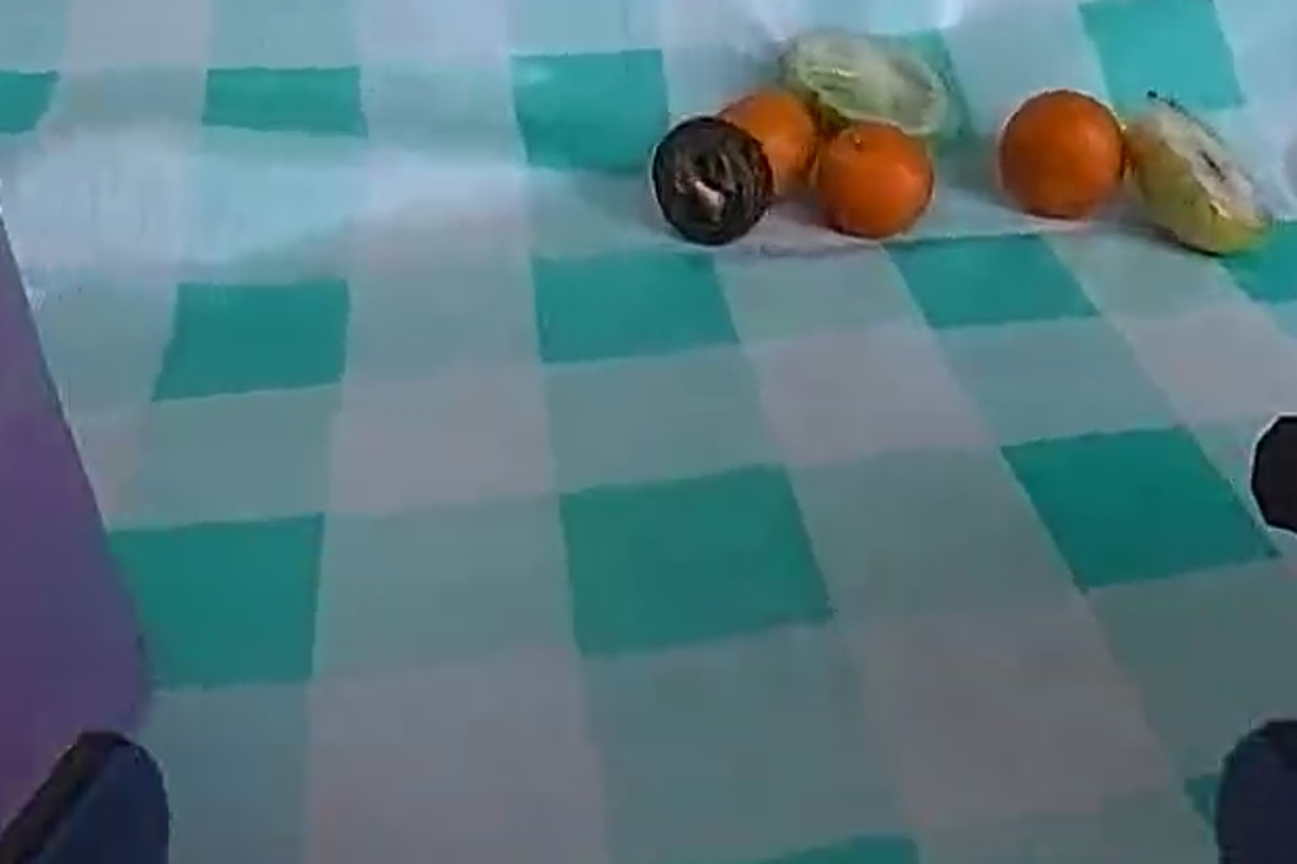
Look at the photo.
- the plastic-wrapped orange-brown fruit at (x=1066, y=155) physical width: 4.4 centimetres.
